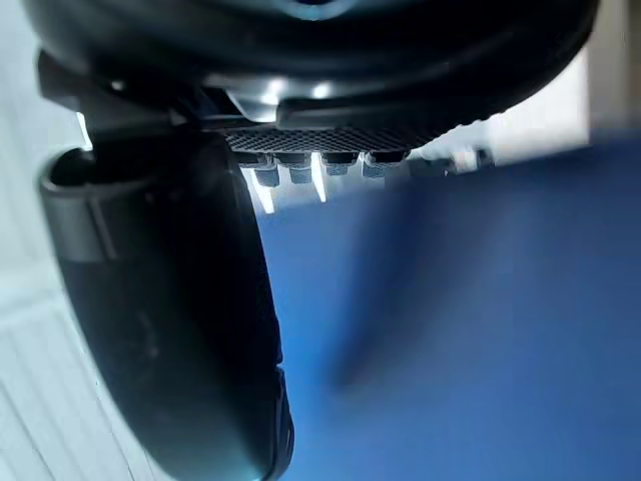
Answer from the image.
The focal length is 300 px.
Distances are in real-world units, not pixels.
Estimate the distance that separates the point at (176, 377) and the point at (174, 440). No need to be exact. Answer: Around 18 millimetres
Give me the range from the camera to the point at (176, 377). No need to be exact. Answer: Around 52 millimetres
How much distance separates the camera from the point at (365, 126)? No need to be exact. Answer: Around 62 millimetres
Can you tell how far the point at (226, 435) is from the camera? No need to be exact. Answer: Around 63 millimetres
